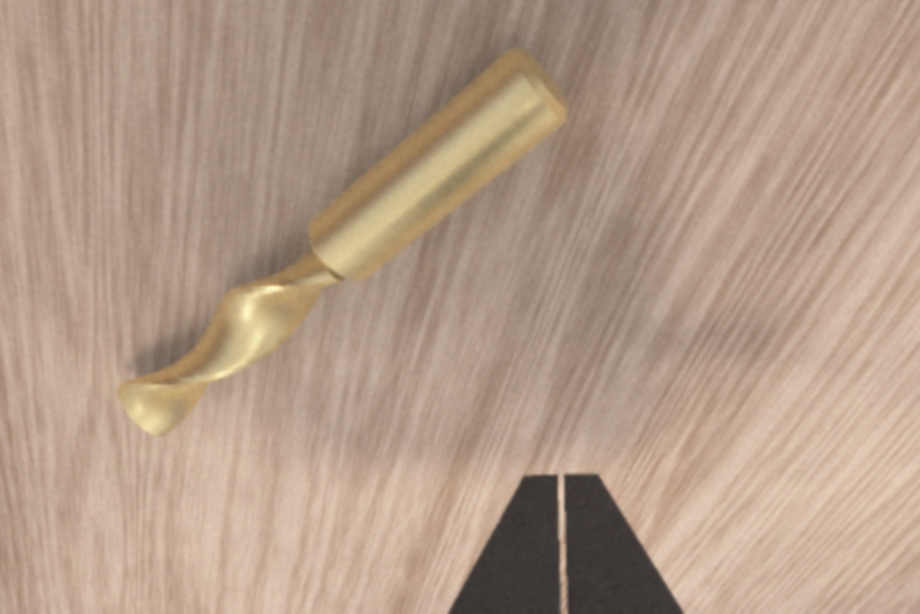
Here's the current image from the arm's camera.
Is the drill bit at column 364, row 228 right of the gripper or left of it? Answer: left
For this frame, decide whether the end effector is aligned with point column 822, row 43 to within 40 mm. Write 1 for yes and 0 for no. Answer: 0
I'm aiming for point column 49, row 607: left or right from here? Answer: left
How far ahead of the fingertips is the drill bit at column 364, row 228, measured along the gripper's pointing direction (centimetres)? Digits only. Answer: 1.1
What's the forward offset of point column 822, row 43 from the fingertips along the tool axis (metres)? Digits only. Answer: 0.025
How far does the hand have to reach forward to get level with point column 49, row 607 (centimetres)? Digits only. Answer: 2.0
